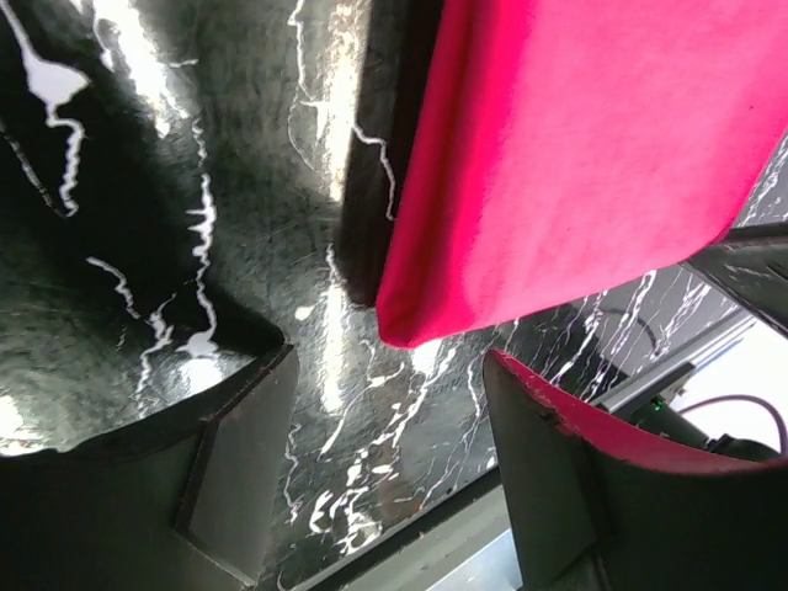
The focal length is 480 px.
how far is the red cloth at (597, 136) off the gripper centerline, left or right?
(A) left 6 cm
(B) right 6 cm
(B) right 6 cm
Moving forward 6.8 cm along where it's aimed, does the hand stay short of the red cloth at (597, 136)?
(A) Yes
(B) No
(B) No
